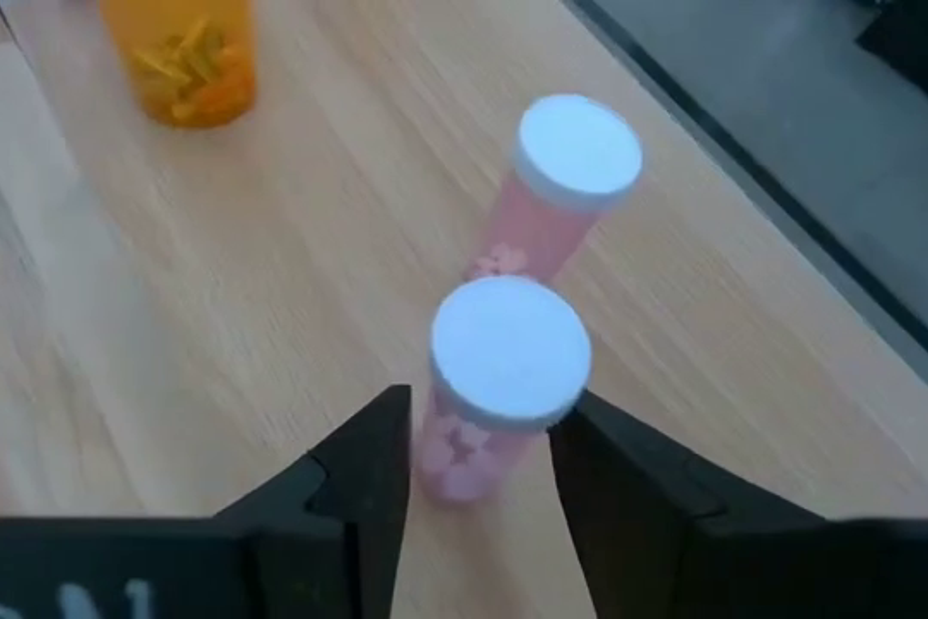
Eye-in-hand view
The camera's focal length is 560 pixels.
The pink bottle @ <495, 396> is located 2.5cm from the end effector's fingertips.
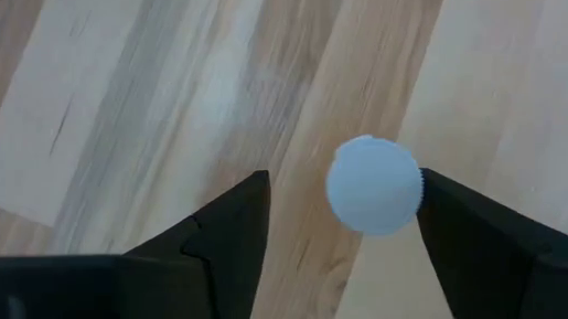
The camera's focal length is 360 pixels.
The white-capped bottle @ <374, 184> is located 1.4cm from the end effector's fingertips.
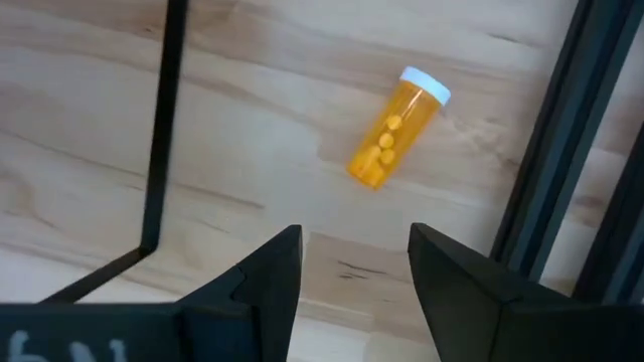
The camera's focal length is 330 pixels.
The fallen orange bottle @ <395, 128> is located 7.9cm from the end effector's fingertips.
